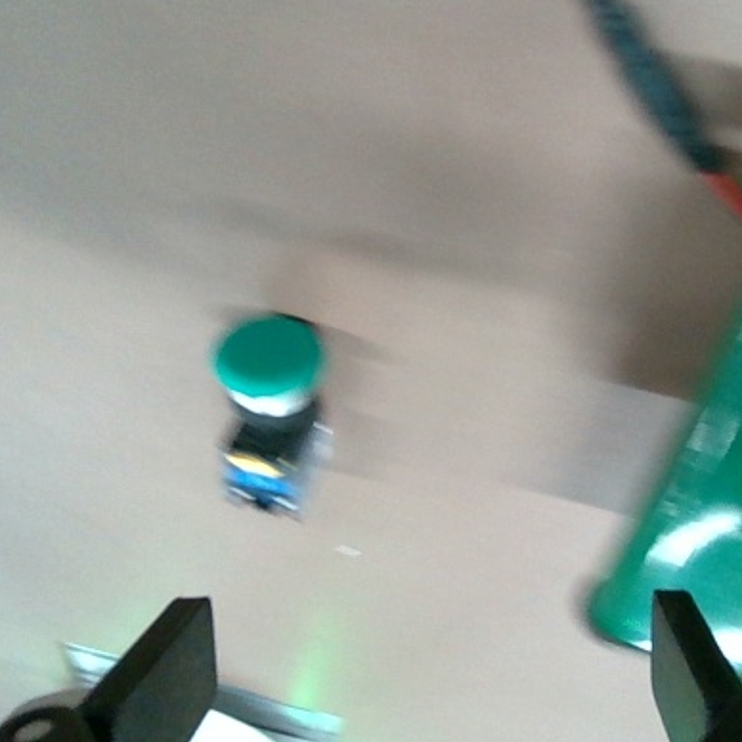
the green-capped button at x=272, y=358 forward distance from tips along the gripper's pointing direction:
10 cm
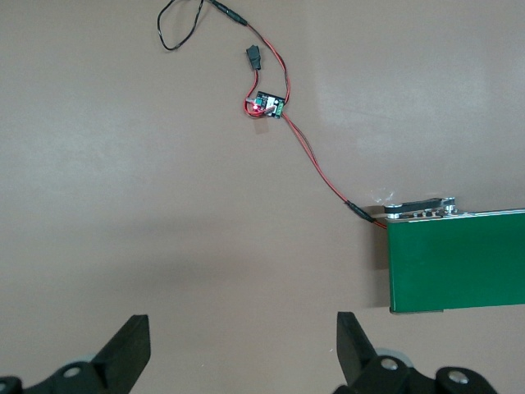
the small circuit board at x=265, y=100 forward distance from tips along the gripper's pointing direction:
40 cm
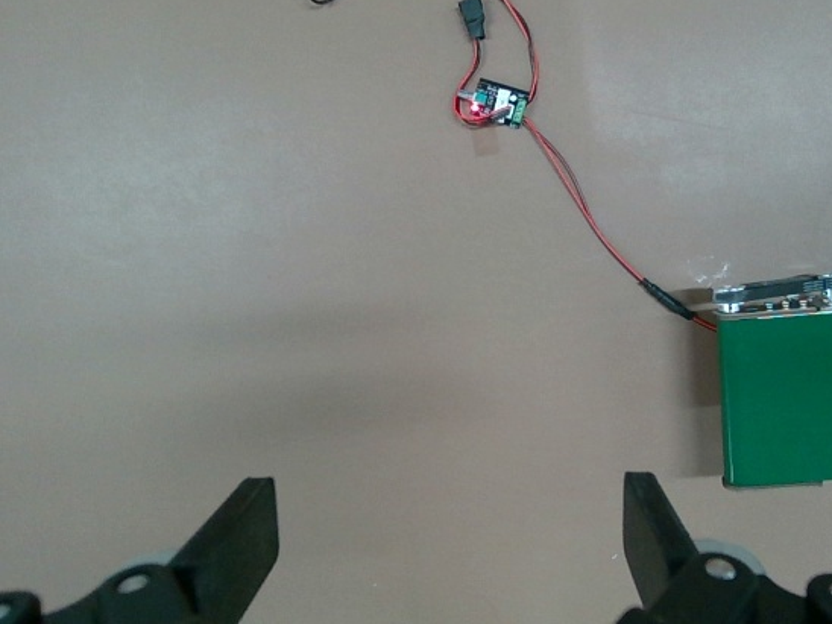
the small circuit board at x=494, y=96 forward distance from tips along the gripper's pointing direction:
40 cm
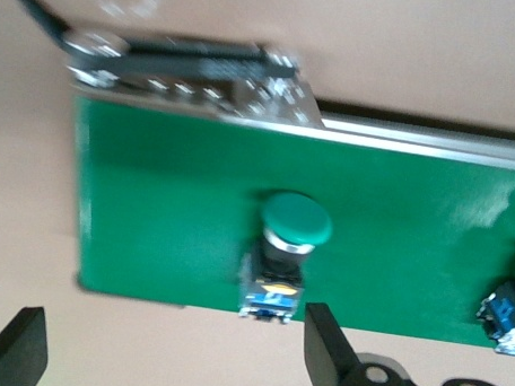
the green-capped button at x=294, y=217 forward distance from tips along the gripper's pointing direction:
9 cm
